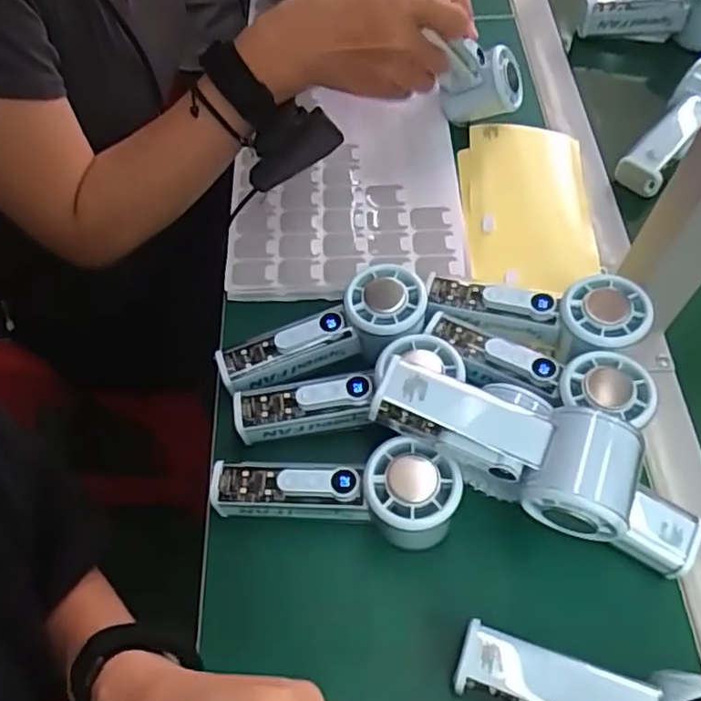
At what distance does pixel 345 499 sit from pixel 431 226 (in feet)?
0.852

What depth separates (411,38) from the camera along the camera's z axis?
0.436 m

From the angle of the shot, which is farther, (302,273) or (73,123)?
(302,273)

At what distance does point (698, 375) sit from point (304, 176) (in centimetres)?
95.4

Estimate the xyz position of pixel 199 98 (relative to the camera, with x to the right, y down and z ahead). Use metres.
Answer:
(-0.104, -0.173, 0.444)

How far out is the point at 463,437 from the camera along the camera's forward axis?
14.84 inches

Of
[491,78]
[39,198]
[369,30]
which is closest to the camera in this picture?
[369,30]

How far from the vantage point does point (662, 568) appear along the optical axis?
16.05 inches

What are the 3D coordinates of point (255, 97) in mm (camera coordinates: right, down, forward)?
(-66, -175, 449)

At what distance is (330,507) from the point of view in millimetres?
409

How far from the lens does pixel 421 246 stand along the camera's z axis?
0.550m

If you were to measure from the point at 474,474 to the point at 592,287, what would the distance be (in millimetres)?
153

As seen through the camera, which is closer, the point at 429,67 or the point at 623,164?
the point at 429,67

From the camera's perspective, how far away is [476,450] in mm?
378

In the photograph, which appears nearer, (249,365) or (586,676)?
(586,676)

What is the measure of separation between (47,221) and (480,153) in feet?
1.242

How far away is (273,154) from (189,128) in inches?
2.53

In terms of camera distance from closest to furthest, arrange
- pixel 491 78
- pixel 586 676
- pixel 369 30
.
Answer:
pixel 586 676 → pixel 369 30 → pixel 491 78

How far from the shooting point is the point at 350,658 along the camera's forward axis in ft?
1.349

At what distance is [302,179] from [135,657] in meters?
0.408

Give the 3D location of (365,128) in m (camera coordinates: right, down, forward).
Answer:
(0.014, -0.204, 0.600)

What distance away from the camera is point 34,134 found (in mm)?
471

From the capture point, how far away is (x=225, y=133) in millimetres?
464
